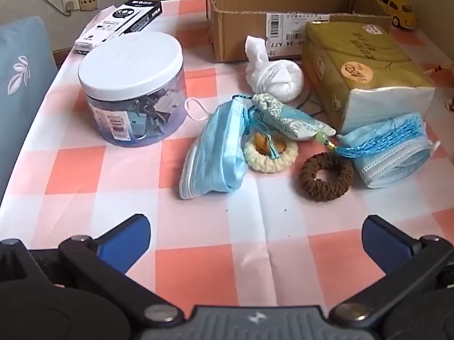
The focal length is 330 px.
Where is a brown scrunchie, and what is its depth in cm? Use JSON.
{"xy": [321, 191], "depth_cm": 24.2}
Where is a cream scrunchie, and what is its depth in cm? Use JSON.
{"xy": [259, 161], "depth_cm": 26.2}
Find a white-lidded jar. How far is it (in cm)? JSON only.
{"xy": [133, 83], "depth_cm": 24.2}
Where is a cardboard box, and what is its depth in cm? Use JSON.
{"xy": [268, 14], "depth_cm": 33.9}
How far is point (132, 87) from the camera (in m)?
0.24
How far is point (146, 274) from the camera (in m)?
0.20
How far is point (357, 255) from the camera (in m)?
0.22
